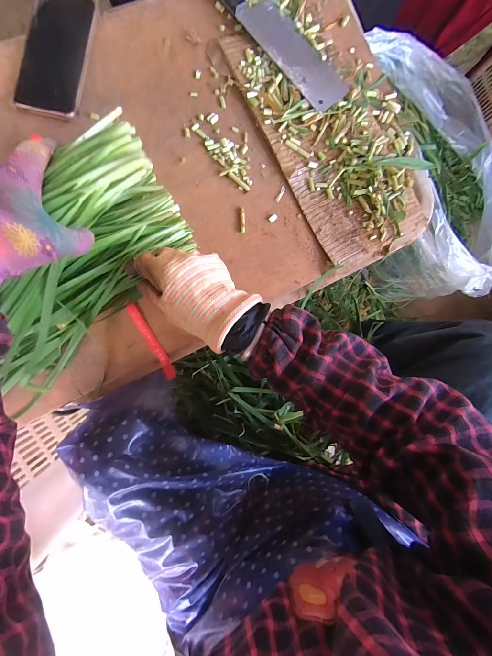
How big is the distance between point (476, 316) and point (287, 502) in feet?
2.770

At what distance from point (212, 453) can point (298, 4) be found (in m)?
0.658

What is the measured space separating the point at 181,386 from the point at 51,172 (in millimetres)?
358

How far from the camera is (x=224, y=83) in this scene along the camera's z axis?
374 mm

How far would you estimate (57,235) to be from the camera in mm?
216

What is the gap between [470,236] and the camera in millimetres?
665

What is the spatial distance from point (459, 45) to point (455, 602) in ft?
3.456

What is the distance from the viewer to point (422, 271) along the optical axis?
2.073 feet

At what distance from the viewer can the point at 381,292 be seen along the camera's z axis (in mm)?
713

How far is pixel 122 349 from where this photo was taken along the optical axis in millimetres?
346

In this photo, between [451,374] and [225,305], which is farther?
[451,374]

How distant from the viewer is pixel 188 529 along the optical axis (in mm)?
314

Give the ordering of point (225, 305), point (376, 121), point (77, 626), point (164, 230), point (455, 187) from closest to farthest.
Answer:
1. point (225, 305)
2. point (164, 230)
3. point (376, 121)
4. point (455, 187)
5. point (77, 626)

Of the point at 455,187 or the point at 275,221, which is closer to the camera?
the point at 275,221

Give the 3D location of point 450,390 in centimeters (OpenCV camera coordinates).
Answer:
(19.1, 5.8, 25.8)

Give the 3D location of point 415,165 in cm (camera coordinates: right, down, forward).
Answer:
(25.4, -24.5, 41.0)

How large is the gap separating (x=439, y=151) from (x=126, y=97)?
0.708 meters

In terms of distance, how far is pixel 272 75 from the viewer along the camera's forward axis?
370mm

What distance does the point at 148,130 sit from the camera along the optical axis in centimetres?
35.8

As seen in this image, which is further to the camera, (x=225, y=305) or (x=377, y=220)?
(x=377, y=220)

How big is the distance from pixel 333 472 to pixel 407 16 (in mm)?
1038

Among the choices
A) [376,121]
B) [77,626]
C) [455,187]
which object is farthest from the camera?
[77,626]

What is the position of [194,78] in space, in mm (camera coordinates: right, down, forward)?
(-71, -345, 371)
